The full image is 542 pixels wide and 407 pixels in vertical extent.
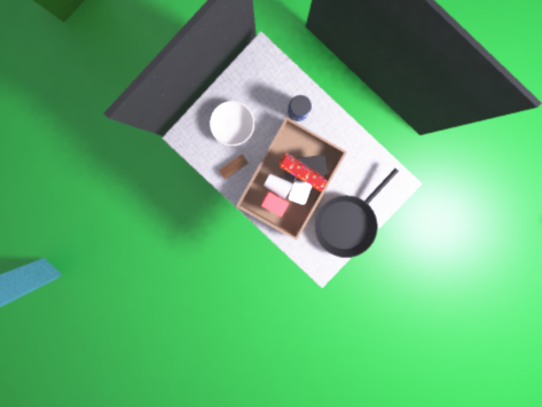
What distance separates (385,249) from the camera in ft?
7.329

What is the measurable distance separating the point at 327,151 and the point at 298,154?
0.111 m

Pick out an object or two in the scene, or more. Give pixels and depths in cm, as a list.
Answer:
- block (233, 166): 150.2 cm
- jar (299, 108): 137.6 cm
- pan (348, 222): 153.9 cm
- box (301, 171): 138.0 cm

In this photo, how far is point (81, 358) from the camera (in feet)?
7.487

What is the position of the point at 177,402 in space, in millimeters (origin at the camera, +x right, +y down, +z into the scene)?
(-537, 1138, 2304)

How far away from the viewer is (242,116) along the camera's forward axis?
1.503 meters

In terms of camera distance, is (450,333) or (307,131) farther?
(450,333)

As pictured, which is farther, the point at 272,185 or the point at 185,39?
the point at 272,185

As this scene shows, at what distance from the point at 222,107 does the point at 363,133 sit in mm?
552

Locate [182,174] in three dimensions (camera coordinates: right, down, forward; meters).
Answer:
(-0.495, -0.162, 2.198)

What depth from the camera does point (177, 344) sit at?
2276mm

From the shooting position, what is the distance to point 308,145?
1515mm

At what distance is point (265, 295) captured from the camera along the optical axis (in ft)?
7.395

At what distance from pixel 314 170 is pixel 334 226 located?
0.796 ft

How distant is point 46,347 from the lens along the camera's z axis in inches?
89.65

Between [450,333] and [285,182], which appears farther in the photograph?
[450,333]

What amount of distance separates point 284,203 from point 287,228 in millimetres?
146

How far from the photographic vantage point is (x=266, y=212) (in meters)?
1.536
